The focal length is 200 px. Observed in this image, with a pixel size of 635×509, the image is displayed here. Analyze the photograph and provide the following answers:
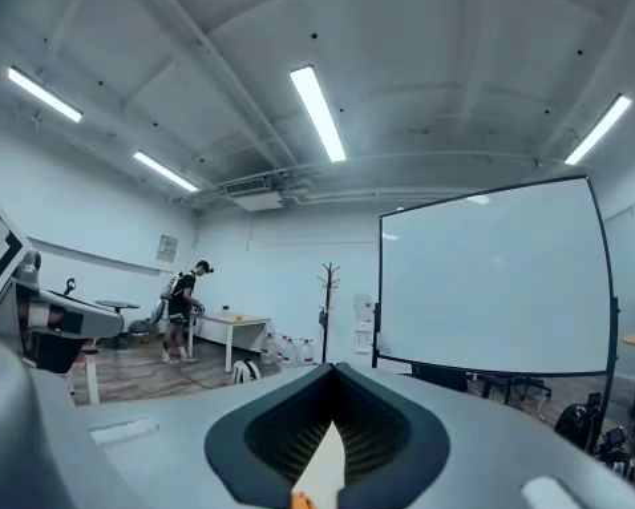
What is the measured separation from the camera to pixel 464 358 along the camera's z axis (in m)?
0.730

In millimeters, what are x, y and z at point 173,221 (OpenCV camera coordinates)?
(-3313, -788, 4151)

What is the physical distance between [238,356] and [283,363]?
3.067 feet

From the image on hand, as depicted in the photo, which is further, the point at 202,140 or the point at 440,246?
the point at 202,140

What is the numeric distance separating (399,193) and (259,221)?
278.6cm

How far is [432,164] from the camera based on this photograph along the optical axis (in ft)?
9.472

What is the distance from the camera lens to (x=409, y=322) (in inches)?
38.35

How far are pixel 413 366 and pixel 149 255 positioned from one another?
4904 millimetres

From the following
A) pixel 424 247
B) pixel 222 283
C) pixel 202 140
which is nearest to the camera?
pixel 424 247

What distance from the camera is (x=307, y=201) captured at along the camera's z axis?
3355 millimetres

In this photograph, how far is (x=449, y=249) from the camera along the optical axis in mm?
898

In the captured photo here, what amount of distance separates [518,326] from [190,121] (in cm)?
398.5

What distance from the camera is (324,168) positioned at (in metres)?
3.287

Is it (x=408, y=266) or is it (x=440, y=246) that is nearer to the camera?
(x=440, y=246)

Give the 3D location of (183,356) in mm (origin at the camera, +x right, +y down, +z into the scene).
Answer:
(-2067, 1517, 2584)

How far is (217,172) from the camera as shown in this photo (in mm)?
3682

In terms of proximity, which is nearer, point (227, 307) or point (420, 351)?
point (420, 351)

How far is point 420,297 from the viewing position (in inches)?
38.00

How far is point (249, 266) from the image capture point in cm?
389.3

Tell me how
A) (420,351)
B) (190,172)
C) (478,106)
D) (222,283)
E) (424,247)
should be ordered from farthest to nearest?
(222,283)
(190,172)
(478,106)
(424,247)
(420,351)

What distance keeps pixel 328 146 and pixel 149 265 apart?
4.155 m

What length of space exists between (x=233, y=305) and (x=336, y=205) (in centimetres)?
274.7

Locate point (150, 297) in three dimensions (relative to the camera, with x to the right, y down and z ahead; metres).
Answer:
(-3.502, 0.831, 3.552)
